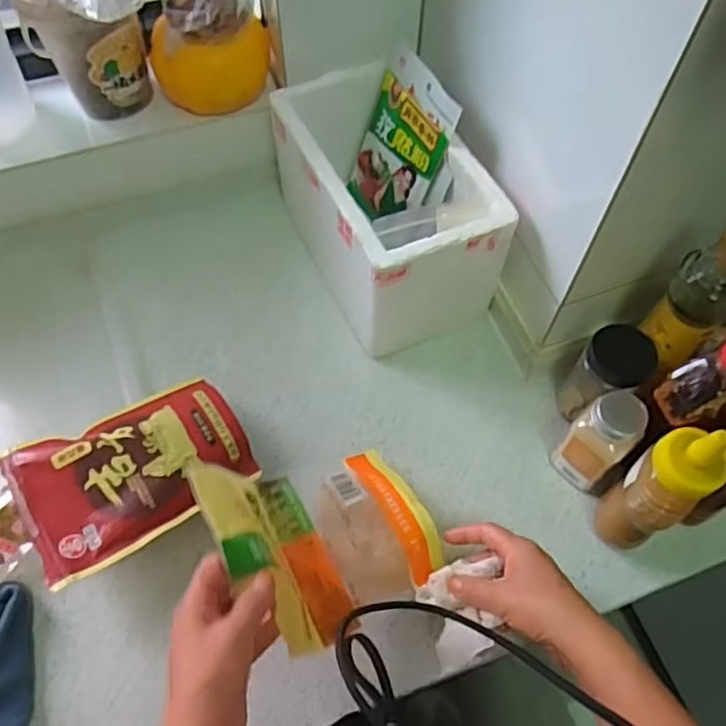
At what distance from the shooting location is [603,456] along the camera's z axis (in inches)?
21.61

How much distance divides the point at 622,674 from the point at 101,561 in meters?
0.41

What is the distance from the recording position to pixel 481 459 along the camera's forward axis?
62.6 centimetres

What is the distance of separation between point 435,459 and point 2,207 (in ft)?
1.83

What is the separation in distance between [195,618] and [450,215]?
0.40m

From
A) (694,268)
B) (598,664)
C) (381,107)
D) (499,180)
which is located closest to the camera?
(598,664)

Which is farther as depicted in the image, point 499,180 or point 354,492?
point 499,180

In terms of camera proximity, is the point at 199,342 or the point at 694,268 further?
the point at 199,342

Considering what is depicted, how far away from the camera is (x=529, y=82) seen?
1.809 feet

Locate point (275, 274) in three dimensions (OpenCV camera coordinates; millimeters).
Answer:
(-104, -105, 754)

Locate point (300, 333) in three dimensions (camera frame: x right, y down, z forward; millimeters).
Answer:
(-69, -33, 702)

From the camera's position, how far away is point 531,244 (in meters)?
0.60

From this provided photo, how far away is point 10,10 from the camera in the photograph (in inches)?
24.59

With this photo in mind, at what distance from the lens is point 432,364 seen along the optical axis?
2.251 feet

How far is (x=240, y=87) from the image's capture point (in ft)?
2.27

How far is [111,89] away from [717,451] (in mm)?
664

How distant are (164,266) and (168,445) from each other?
26.0cm

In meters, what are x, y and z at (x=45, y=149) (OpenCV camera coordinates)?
(-0.362, -0.244, 0.726)

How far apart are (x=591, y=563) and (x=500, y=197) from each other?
34.7cm

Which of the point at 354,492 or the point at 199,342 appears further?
the point at 199,342

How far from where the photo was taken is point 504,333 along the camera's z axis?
2.259ft

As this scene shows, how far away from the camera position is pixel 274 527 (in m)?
0.53

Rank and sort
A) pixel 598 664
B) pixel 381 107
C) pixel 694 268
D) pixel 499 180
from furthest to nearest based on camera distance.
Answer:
pixel 381 107 > pixel 499 180 > pixel 694 268 > pixel 598 664
